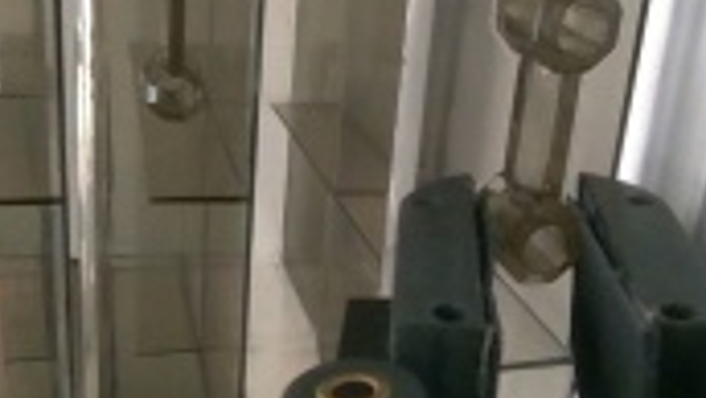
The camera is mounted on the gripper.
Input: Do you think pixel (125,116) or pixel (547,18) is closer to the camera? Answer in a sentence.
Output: Comparing how far pixel (125,116) and pixel (547,18) are from the camera, the nearer is pixel (547,18).
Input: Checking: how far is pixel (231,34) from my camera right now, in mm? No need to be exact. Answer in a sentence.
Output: Pixel (231,34) has a depth from the camera of 154 mm.
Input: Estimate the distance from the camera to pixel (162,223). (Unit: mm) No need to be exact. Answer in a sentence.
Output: Pixel (162,223) has a depth from the camera of 168 mm.
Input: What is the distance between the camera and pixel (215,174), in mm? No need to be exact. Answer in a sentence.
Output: The estimated depth of pixel (215,174) from the camera is 167 mm.
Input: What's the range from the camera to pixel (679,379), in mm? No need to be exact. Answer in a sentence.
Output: Pixel (679,379) has a depth from the camera of 69 mm.
